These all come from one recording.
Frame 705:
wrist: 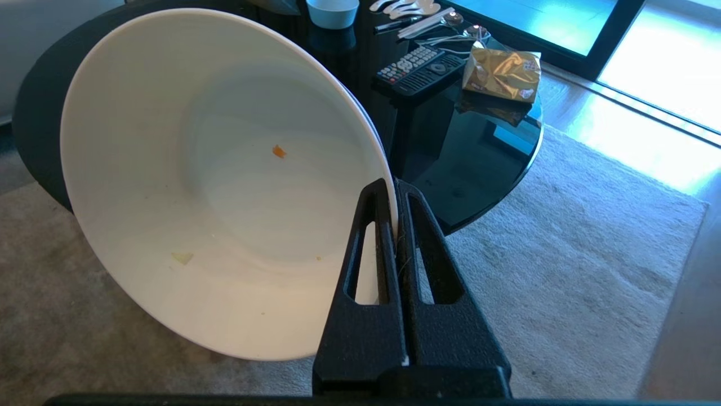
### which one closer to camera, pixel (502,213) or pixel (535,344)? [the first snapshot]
pixel (535,344)

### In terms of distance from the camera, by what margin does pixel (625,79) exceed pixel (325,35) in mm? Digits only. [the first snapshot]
865

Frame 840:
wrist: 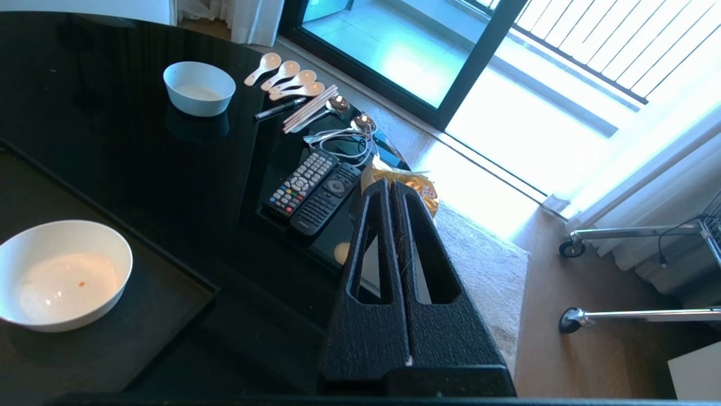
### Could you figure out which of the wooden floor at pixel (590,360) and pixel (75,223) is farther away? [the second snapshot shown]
wooden floor at pixel (590,360)

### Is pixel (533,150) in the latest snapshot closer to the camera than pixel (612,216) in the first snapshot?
nope

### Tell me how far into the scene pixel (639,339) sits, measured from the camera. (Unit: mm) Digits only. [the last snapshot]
1355

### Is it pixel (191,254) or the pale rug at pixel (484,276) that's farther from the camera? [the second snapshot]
pale rug at pixel (484,276)

